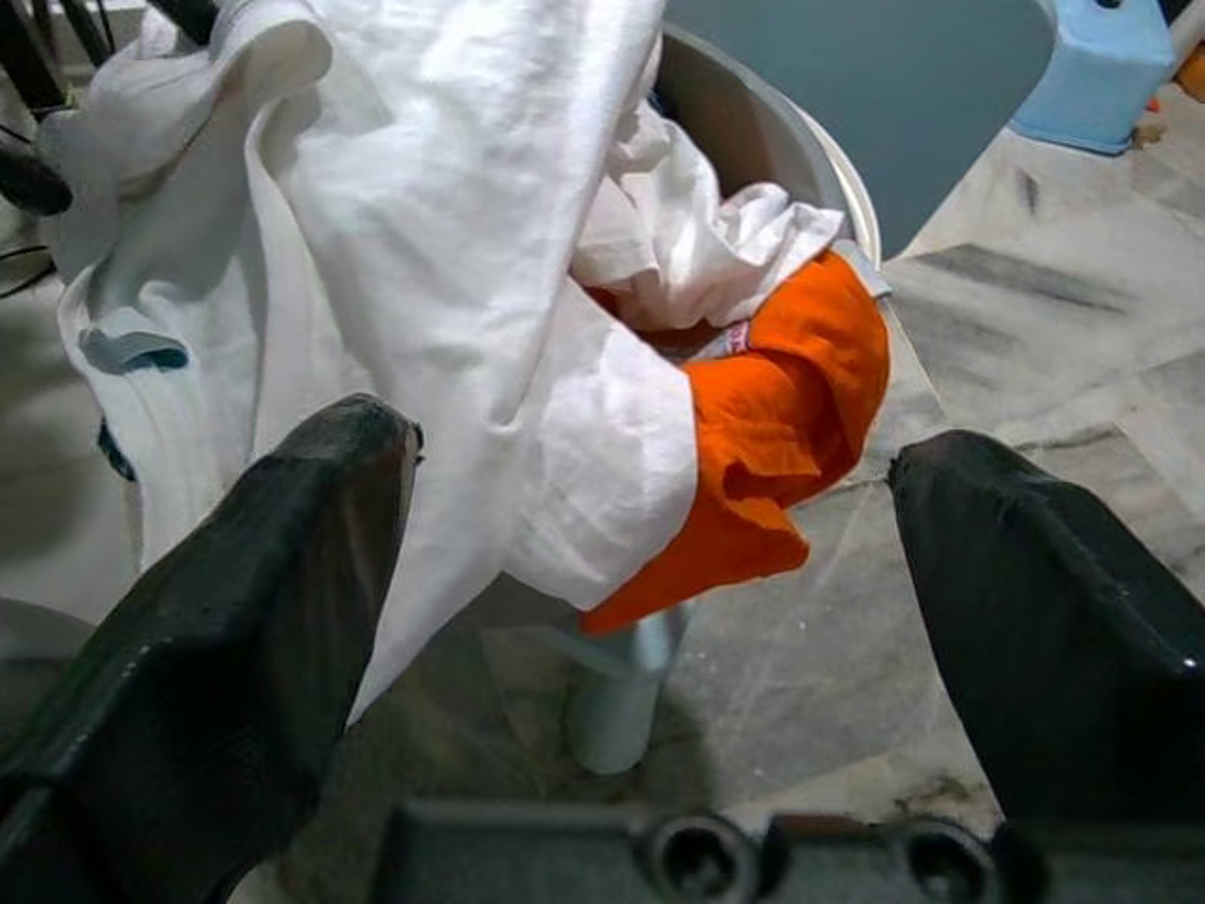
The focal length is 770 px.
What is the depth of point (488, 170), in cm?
27.2
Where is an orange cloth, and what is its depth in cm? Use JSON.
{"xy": [784, 409], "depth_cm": 29.3}
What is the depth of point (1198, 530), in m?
1.007
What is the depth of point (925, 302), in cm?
116.9
